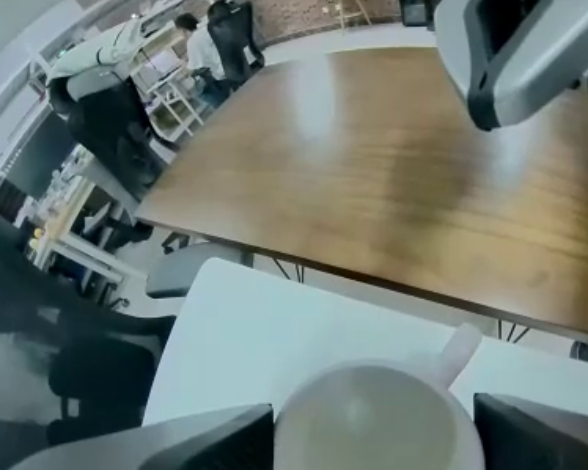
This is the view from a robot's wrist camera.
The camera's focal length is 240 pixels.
(1) I want the one farther from the camera, point (261, 365) or point (370, 203). Answer in a sentence.
Solution: Between point (261, 365) and point (370, 203), the object deeper in the scene is point (370, 203).
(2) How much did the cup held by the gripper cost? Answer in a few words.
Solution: Can't tell from the photo.
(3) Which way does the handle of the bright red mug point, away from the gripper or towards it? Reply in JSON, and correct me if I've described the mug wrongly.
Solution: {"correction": "The mug is not bright red; it is a pale, whitish colour.", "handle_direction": "away from the gripper"}
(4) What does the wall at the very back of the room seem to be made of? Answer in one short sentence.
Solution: It seems to be made of brick.
